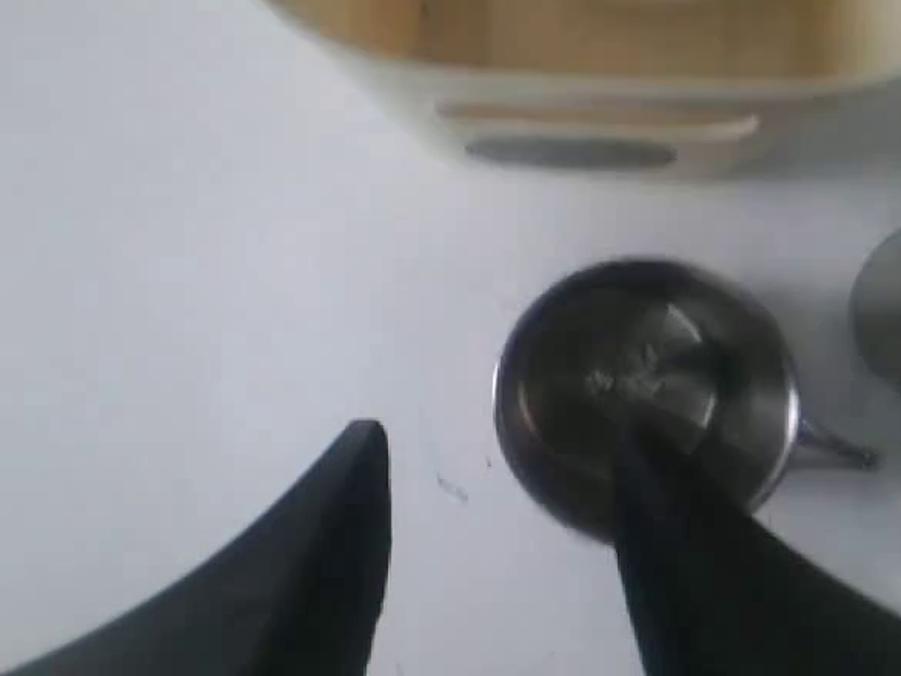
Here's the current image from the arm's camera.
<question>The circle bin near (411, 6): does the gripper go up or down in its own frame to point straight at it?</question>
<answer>It's up.</answer>
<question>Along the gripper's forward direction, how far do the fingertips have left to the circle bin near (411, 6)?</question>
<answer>Close to 9.3 inches.</answer>
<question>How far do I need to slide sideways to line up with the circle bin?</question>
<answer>Estimate: 1.4 inches to the left.</answer>
